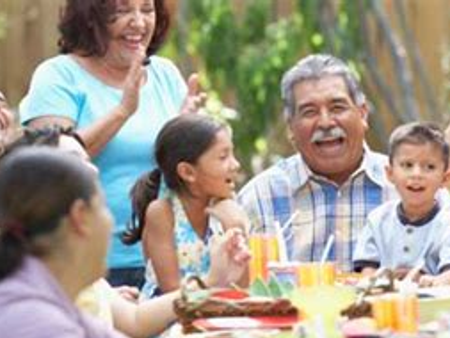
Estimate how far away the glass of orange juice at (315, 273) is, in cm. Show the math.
Opposite edges: (297, 275), (335, 273)
Real span: about 9.3 cm
Apparent span = sqrt((335 - 297)^2 + (275 - 273)^2) = 38 px
Focal length: about 2480 px
Depth = focal length * real span / apparent span = 2480 * 9.3 / 38 = 606.9 cm
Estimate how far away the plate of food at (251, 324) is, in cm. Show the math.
Opposite edges: (191, 324), (298, 321)
Real span: about 24.2 cm
Apparent span = sqrt((298 - 191)^2 + (324 - 321)^2) = 107 px
Depth = focal length * real span / apparent span = 2480 * 24.2 / 107 = 560.9 cm
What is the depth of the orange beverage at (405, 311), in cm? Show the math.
Opposite edges: (406, 294), (406, 333)
Real span: about 8.3 cm
Apparent span = 333 - 294 = 39 px
Depth = focal length * real span / apparent span = 2480 * 8.3 / 39 = 527.8 cm
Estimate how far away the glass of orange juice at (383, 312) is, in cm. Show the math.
Opposite edges: (381, 295), (385, 329)
Real span: about 7.2 cm
Apparent span = sqrt((385 - 381)^2 + (329 - 295)^2) = 34 px
Depth = focal length * real span / apparent span = 2480 * 7.2 / 34 = 525.2 cm
